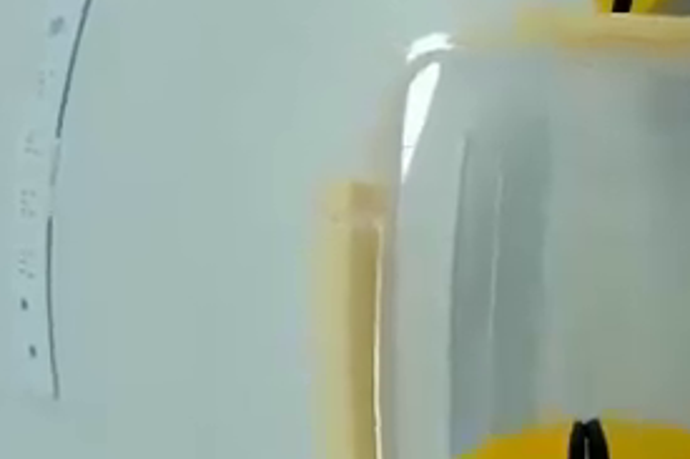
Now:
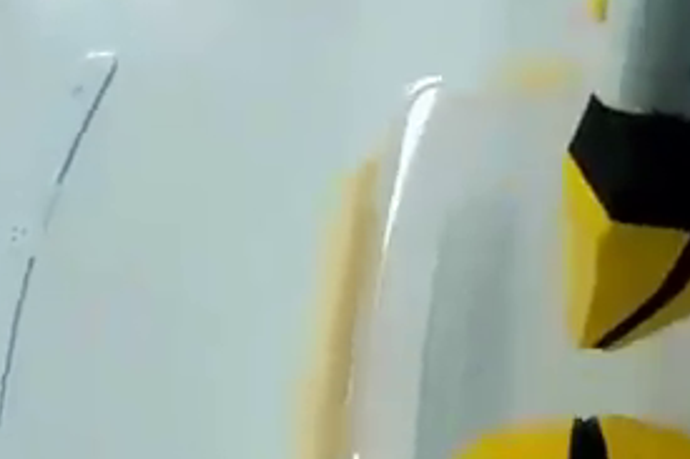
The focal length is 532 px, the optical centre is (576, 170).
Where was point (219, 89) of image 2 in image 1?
[201, 5]
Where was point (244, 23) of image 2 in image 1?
out of view
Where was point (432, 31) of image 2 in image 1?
out of view
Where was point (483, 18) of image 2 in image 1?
out of view
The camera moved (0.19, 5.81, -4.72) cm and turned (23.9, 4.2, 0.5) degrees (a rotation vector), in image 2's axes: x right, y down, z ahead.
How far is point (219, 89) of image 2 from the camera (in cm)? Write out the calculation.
Same point in image 1: (201, 5)
Lens distortion: too large to triangulate
Estimated depth ≈ 27.2 cm
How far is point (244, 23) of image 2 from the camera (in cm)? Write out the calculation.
Same point in image 1: out of view, so can't triangulate
Estimated depth ≈ 30.3 cm
